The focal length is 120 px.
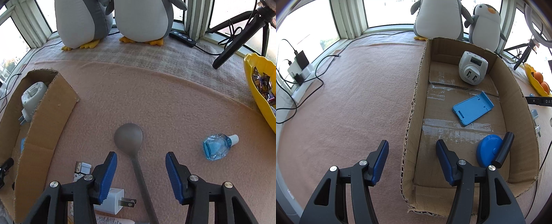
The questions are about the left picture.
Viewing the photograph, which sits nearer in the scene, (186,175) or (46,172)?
(186,175)

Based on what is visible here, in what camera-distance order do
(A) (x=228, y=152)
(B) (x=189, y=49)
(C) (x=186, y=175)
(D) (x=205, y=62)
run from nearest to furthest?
(C) (x=186, y=175)
(A) (x=228, y=152)
(D) (x=205, y=62)
(B) (x=189, y=49)

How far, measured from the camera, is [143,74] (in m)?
0.19

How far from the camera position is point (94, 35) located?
249 mm

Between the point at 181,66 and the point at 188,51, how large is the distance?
0.212ft

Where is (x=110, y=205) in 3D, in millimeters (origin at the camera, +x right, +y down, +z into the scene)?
(-27, 86, 85)

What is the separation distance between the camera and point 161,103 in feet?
0.54

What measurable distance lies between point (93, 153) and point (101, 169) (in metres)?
0.07

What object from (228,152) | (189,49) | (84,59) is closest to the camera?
(228,152)

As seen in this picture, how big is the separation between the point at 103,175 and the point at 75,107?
14.0 cm

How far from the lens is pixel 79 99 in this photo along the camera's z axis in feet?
0.62

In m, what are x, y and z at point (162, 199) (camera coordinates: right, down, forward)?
(0.028, 0.099, 0.109)

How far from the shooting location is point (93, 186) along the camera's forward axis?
0.218 ft

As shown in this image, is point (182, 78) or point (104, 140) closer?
point (104, 140)

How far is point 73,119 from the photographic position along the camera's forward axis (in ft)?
0.56

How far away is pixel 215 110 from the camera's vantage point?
151mm

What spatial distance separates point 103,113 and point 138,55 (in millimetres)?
138

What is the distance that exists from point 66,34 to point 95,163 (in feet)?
1.10

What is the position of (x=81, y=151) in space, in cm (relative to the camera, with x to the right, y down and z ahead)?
(-7.8, 5.2, 14.8)

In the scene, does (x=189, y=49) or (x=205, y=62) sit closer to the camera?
(x=205, y=62)

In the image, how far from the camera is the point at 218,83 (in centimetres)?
17.5

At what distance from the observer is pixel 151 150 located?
0.14 metres

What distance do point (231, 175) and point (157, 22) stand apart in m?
0.28
